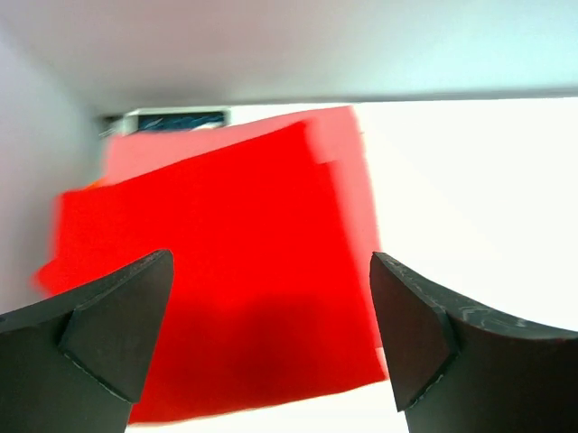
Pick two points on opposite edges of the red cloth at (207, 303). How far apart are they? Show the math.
Actual size ≈ 20.4 cm
Opposite edges: (167, 167), (239, 409)
Size in the image = √((239 - 167)² + (409 - 167)²) = 252 px
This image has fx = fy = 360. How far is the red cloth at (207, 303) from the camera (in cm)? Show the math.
Distance = focal length · actual size / size in the image = 360 · 20.4 / 252 = 29.1 cm
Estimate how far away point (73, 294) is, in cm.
9.7
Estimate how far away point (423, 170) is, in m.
0.401
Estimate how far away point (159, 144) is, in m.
0.331
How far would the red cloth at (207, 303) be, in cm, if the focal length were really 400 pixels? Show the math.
Distance = focal length · actual size / size in the image = 400 · 20.4 / 252 = 32.4 cm
